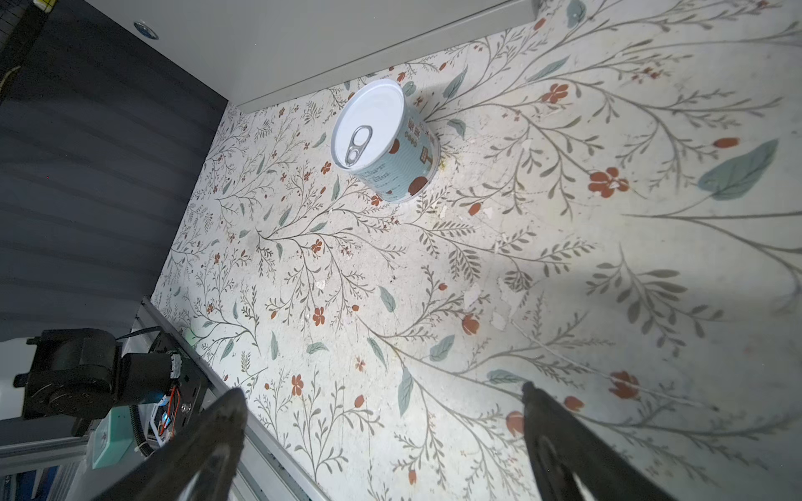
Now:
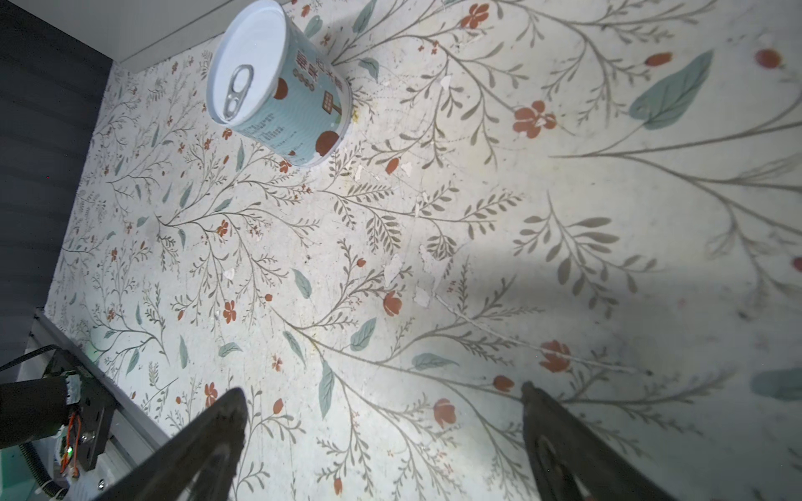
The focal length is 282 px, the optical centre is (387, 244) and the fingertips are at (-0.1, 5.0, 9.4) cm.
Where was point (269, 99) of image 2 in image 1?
[386, 153]
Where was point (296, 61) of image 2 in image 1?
[407, 125]
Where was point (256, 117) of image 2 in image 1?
[373, 165]
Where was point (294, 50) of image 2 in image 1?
[407, 118]
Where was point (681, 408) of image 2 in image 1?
[746, 442]
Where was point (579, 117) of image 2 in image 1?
[650, 184]
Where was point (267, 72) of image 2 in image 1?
[385, 133]
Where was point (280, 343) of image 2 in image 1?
[364, 347]
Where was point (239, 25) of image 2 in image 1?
[361, 95]
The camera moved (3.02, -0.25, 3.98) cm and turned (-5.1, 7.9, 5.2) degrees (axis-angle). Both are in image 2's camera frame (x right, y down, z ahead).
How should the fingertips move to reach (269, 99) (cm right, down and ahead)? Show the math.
In image 1: (386, 153)
Lens distortion: small
Without the rotation = (386, 153) rotated by (5.1, -7.9, -5.2) degrees = (336, 125)
Disparity in x = 336 - 269 = 67 px
Pixels from centre = 336 - 387 = -51 px
Depth = (focal length * move right - pixels from centre * move ahead) / disparity = (282 * 3.02 - (-51) * 3.98) / 67 = (851.64 - (-202.98)) / 67 = 1054.62 / 67 = 15.7 cm
Right of the camera: about -6.6 cm
Down from the camera: about -7.6 cm
From the fingertips = (right, down, depth) - fingertips = (-6.6, -7.6, 15.7) - (-0.1, 5.0, 9.4) = (-6.5, -12.6, 6.3) cm
Between the fingers? no
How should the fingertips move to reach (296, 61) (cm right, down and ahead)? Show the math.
In image 1: (407, 125)
Lens distortion: small
Without the rotation = (407, 125) rotated by (5.1, -7.9, -5.2) degrees = (356, 94)
Disparity in x = 356 - 296 = 60 px
Pixels from centre = 356 - 387 = -31 px
Depth = (focal length * move right - pixels from centre * move ahead) / disparity = (282 * 3.02 - (-31) * 3.98) / 60 = (851.64 - (-123.38)) / 60 = 975.02 / 60 = 16.3 cm
Right of the camera: about -5.2 cm
Down from the camera: about -10.0 cm
From the fingertips = (right, down, depth) - fingertips = (-5.2, -10.0, 16.3) - (-0.1, 5.0, 9.4) = (-5.1, -15.0, 6.9) cm
Between the fingers? no
